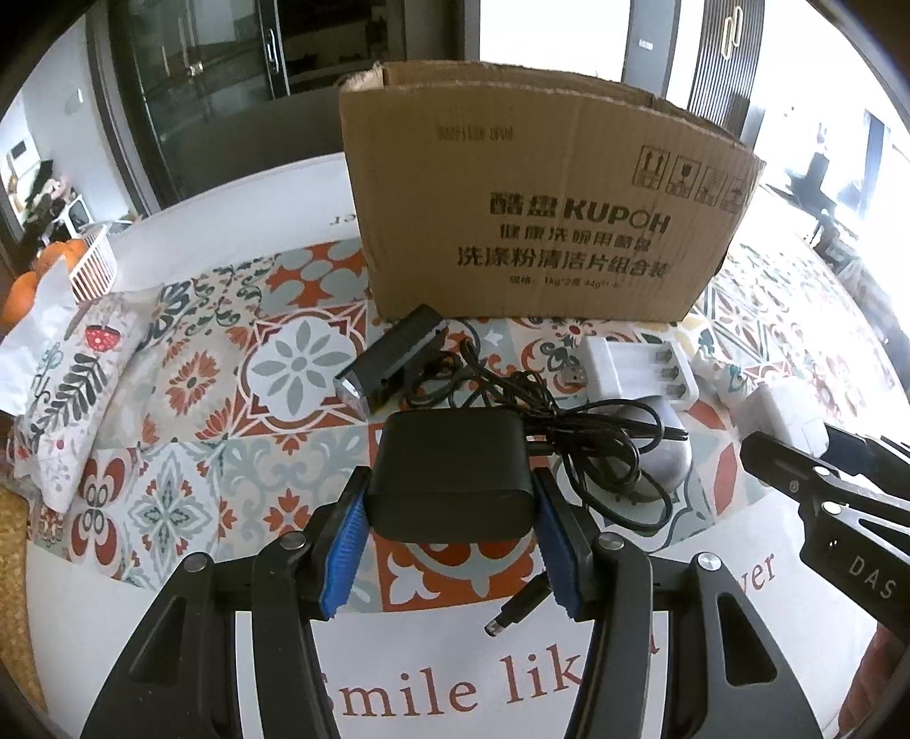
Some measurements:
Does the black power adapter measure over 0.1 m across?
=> No.
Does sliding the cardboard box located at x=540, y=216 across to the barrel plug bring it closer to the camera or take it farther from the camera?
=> Closer.
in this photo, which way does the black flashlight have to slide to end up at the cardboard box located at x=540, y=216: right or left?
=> Right.
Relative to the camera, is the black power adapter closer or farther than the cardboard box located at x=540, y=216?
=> Closer.
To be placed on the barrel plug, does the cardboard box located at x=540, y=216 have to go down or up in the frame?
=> Down.
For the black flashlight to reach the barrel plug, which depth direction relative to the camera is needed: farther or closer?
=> Closer.
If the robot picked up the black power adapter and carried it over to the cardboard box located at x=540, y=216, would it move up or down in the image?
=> Up.
